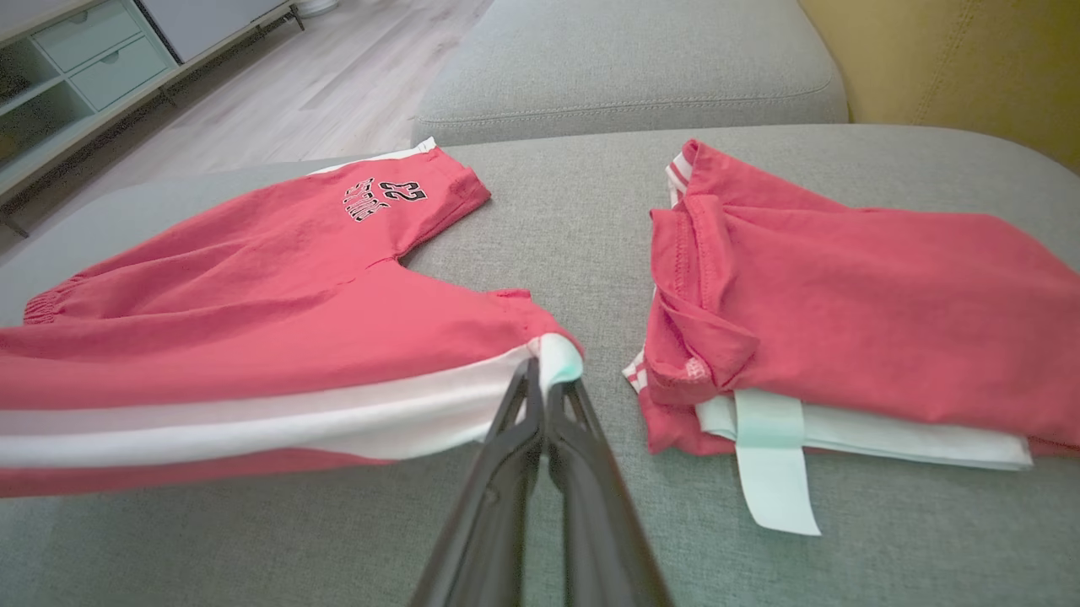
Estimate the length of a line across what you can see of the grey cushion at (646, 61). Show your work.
Actual size ≈ 49.3 cm
Endpoints: (439, 74), (826, 51)
Size in the image = sqrt((826 - 439)^2 + (74 - 51)^2) = 388 px
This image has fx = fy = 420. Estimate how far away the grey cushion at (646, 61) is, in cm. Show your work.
Depth = focal length * actual size / size in the image = 420 * 49.3 / 388 = 53.4 cm
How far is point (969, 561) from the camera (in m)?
0.14
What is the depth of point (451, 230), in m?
0.29
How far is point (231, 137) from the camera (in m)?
1.54
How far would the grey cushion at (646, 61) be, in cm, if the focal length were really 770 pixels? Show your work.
Depth = focal length * actual size / size in the image = 770 * 49.3 / 388 = 97.8 cm
